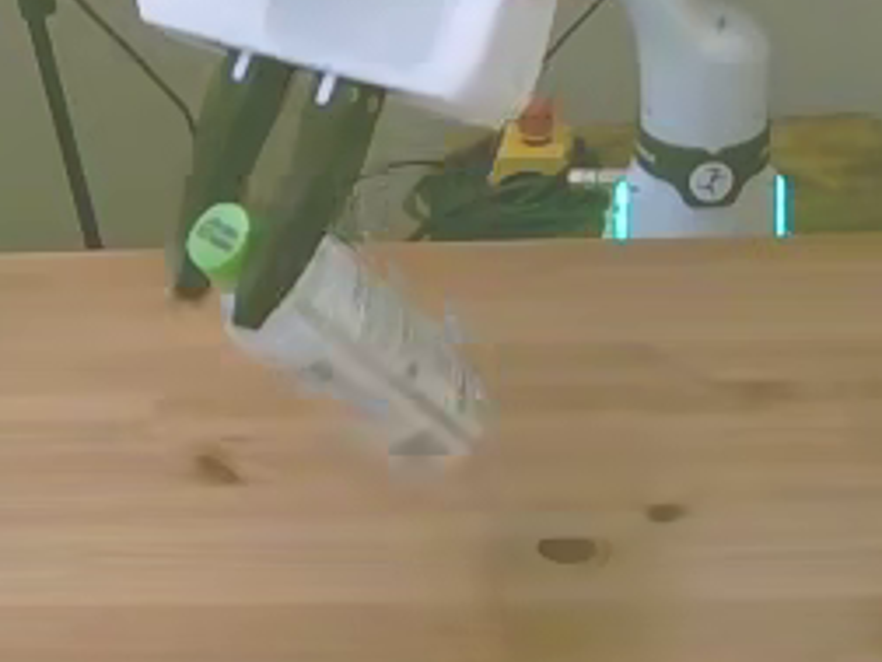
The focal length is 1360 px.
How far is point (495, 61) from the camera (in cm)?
47.6
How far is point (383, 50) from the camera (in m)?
0.495
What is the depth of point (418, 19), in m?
0.489
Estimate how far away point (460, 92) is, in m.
0.478
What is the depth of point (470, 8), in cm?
47.6
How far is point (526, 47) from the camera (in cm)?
48.7
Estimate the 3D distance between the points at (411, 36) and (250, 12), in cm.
8.6
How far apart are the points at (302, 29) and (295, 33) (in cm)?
0.4
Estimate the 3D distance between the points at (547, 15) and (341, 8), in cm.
7.9
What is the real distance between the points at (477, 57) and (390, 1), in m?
0.050
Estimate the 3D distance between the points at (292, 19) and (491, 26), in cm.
9.5
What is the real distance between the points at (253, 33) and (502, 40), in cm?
11.8
